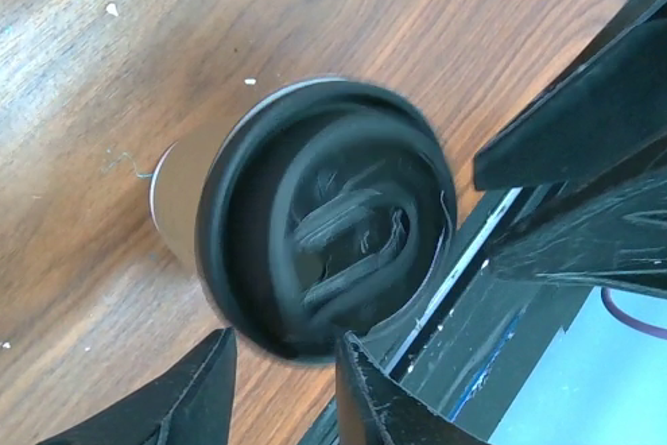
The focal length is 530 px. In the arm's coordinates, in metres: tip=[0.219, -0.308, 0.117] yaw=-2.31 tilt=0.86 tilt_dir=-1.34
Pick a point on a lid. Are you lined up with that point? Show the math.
Lid: at (325, 215)
Going straight down, the gripper lands at: (284, 340)
Gap right in the picture ≈ 0.011 m
Gap up in the picture ≈ 0.036 m
Picture right, in the arm's axes = (cos(yaw), sin(yaw)) = (cos(-2.31), sin(-2.31)) = (-0.674, -0.739)
Picture up, in the arm's axes = (-sin(yaw), cos(yaw)) = (0.739, -0.674)
Move = gap right * picture right + gap up * picture up = 0.011 * (-0.674, -0.739) + 0.036 * (0.739, -0.674) = (0.019, -0.032) m
New position = tip + move = (0.219, -0.308) + (0.019, -0.032) = (0.238, -0.340) m
Length of the move = sqrt(0.019^2 + (-0.032)^2) = 0.037 m
Lined up (within 0.02 m)? 0.037 >= 0.02, so no
